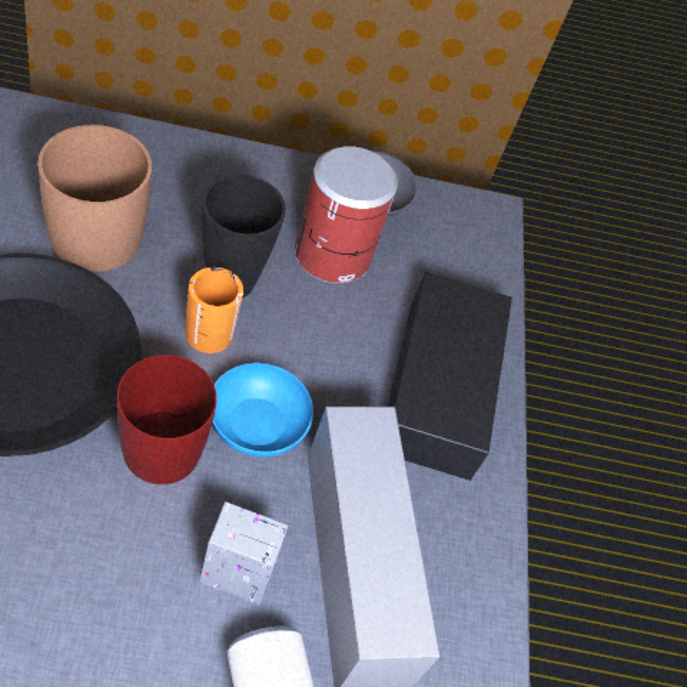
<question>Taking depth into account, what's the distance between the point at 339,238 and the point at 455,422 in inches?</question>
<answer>7.6</answer>
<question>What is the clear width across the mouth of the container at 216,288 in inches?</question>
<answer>1.5</answer>
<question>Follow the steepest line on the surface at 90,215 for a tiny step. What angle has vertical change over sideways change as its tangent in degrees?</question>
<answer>89</answer>
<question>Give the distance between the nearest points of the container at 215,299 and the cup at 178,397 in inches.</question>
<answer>2.6</answer>
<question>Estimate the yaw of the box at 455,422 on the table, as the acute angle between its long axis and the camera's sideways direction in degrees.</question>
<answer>77</answer>
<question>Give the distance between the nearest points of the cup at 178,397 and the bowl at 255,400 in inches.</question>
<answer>0.3</answer>
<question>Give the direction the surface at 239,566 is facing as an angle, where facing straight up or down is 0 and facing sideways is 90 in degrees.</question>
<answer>90</answer>
